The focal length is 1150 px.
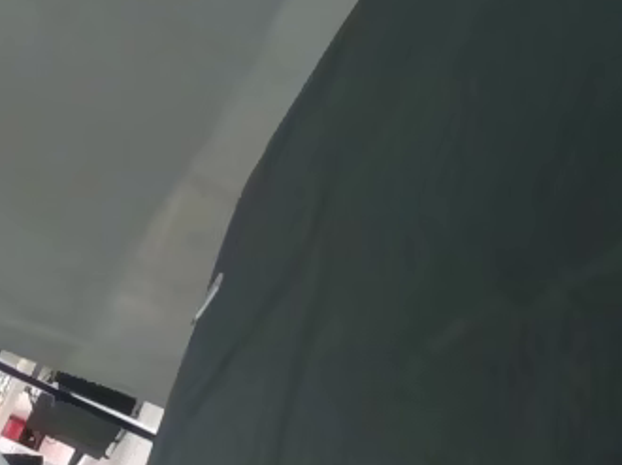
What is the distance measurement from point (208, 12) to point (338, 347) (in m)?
1.370

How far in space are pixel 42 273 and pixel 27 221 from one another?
117 millimetres

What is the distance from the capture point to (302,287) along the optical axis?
1.833 ft

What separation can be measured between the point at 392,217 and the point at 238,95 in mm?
1393

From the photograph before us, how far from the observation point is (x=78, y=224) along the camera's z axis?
6.517 feet

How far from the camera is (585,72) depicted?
347 millimetres

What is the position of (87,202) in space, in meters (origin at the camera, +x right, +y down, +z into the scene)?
(-0.383, -0.052, 1.960)

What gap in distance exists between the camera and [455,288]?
356 millimetres

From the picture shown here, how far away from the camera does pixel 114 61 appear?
70.97 inches

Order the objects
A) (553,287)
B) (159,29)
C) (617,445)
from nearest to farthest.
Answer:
(617,445), (553,287), (159,29)

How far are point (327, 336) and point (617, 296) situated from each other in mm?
224

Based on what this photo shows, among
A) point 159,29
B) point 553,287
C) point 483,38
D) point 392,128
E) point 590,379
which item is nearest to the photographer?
point 590,379

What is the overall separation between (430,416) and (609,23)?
0.416 ft

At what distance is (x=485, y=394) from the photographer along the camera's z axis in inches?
11.68

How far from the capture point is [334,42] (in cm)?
85.9

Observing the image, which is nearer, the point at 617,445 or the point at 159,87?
the point at 617,445

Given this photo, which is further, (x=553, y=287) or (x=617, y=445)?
(x=553, y=287)

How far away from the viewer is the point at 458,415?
306mm

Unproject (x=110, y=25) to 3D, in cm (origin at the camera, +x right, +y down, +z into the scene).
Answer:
(-30.7, -31.7, 176.7)

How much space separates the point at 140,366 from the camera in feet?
7.160

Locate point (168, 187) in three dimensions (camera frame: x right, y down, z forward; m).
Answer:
(-0.240, -0.077, 1.937)

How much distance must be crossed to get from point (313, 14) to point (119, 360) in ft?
2.639

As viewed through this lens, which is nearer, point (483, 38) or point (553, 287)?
point (553, 287)
